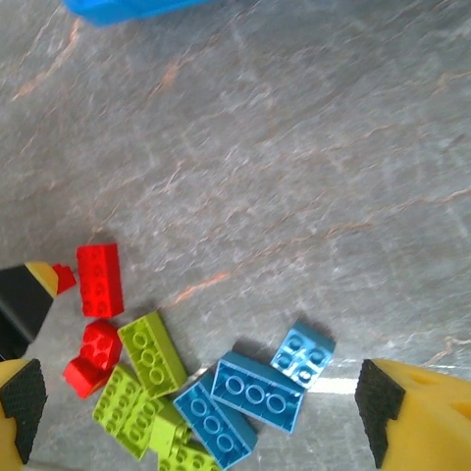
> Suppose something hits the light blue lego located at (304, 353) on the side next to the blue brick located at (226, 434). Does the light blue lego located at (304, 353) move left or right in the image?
right
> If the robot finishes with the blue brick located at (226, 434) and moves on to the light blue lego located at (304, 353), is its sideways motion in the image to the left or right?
right
